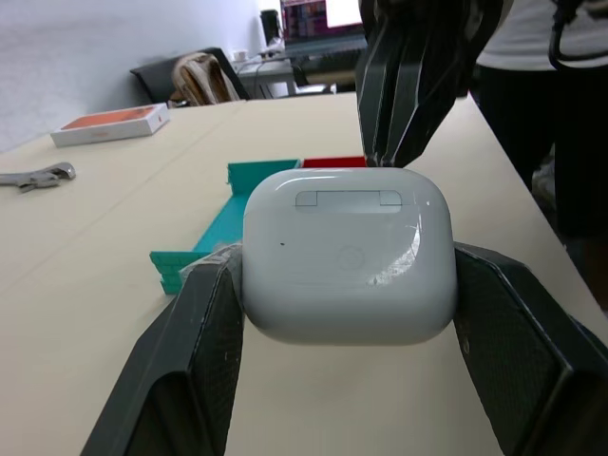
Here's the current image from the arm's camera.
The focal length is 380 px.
Which is closest to the camera between the surface at <122, 375> and the surface at <379, 302>?

surface at <122, 375>

Next, the distance between the surface at <379, 302> and the case at <351, 251>. In meters, please.

0.013

Which of the surface at <113, 217> or the surface at <198, 276> is the shorter distance from the camera?

surface at <198, 276>

What's the camera depth reading for the case at <351, 251>? In meters, please.

0.087

